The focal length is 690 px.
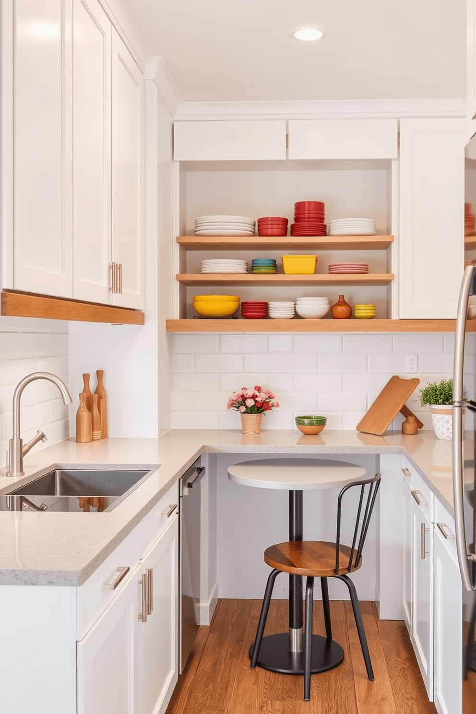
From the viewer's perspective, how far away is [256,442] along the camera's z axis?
3287mm

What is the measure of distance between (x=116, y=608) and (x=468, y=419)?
38.7 inches

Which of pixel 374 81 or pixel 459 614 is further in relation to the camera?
pixel 374 81

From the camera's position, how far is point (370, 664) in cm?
280

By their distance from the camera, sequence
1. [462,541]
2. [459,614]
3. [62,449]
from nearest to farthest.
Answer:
[462,541]
[459,614]
[62,449]

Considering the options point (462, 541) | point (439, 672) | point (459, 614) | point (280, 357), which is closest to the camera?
point (462, 541)

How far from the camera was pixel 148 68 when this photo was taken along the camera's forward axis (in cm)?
304

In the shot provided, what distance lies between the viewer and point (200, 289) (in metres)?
3.82

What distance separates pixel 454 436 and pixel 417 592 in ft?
4.60

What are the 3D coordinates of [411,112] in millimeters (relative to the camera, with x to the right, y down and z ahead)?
(865, -1219, 3441)

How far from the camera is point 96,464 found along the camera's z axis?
2547 mm

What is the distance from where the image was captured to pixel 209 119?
11.5 feet

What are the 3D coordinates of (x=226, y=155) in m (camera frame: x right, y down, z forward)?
(-0.06, -1.01, 3.48)

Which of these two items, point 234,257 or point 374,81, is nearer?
point 374,81

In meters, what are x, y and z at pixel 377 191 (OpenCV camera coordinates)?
(0.76, -0.90, 3.74)

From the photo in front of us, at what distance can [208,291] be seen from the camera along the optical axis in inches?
150

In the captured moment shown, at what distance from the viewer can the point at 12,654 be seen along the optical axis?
144 centimetres

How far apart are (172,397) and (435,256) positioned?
155 cm

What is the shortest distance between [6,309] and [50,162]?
0.51 m

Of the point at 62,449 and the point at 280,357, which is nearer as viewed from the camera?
the point at 62,449

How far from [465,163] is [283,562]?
166 cm

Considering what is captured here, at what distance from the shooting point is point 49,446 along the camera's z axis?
9.73 ft

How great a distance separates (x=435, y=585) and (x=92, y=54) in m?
2.15
